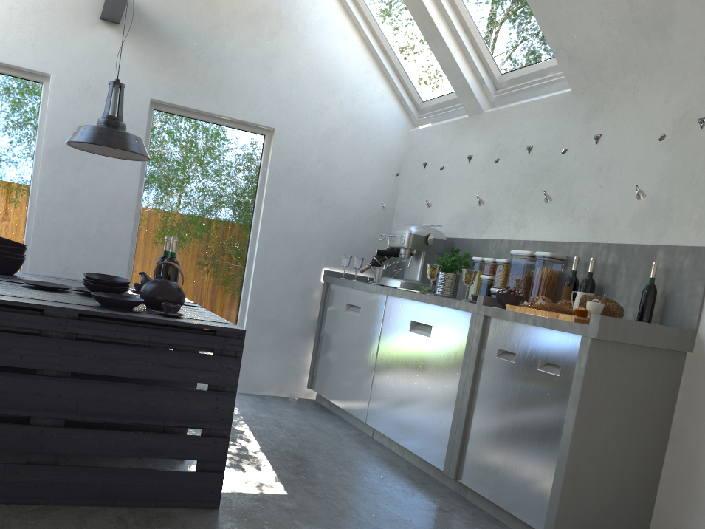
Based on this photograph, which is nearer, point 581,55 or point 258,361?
point 581,55

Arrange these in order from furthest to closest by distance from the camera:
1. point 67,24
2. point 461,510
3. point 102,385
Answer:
point 67,24 → point 461,510 → point 102,385

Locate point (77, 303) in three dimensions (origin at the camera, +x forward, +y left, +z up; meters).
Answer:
(2.59, 1.15, -0.16)

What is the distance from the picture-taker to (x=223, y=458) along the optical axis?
268 centimetres

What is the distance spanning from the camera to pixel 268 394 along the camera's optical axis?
206 inches

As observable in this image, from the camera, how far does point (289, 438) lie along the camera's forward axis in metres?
4.03

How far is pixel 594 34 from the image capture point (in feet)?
12.1

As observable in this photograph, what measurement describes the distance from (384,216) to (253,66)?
63.1 inches

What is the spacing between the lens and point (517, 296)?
343 cm

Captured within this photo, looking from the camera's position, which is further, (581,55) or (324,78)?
(324,78)

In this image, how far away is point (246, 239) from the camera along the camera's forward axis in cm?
515

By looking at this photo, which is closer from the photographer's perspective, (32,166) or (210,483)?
(210,483)

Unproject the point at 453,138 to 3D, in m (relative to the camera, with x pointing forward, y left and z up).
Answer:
(5.05, -0.75, 0.93)

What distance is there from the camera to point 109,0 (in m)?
4.14

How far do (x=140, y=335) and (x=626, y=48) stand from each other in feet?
9.34

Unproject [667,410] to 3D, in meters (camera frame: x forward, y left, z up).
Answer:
(3.09, -1.41, -0.67)

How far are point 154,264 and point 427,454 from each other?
2.48 m

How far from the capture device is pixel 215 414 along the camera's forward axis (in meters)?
2.65

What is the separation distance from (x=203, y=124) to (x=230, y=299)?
4.49 ft

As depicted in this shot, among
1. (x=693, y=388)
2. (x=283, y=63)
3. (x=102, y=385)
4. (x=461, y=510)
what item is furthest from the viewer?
(x=283, y=63)

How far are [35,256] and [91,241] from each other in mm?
412

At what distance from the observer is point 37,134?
4414 mm

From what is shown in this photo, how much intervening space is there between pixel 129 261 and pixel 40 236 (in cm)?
65
